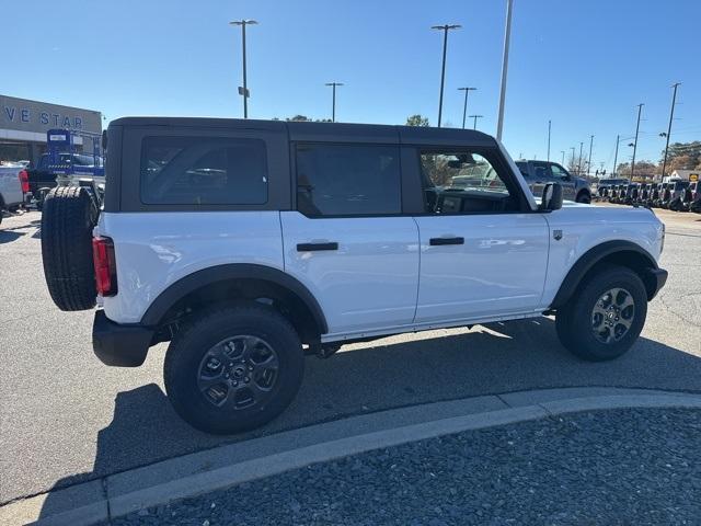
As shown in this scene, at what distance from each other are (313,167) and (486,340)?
2.64 m

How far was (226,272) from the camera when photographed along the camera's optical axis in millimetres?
2967

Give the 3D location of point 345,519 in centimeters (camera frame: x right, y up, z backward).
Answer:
(-2, -118, -235)

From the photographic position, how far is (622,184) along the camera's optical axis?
36.0m

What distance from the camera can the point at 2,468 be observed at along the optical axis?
2.78 metres

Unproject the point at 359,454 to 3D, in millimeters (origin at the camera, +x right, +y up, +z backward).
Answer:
(53, -1078, -2869)

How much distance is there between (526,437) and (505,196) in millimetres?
1826

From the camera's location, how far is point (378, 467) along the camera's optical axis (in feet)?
9.02

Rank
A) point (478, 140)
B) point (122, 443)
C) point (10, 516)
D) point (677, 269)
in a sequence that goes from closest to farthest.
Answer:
point (10, 516), point (122, 443), point (478, 140), point (677, 269)

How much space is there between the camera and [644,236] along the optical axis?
14.1 feet

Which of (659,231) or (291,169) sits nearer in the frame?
(291,169)

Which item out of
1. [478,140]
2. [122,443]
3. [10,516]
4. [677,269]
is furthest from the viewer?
[677,269]

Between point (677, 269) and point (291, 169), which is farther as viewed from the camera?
point (677, 269)

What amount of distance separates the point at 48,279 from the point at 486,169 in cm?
315

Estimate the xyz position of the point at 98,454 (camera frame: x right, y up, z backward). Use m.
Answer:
(-1.46, -1.11, -2.94)

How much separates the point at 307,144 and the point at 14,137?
154 ft

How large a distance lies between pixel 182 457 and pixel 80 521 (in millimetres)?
641

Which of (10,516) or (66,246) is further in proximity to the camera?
(66,246)

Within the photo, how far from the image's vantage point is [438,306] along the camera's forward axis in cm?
366

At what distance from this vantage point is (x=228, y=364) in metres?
3.11

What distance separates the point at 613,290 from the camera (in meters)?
4.27

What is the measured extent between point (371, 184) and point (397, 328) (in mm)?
1031

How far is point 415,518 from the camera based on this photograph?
7.72 feet
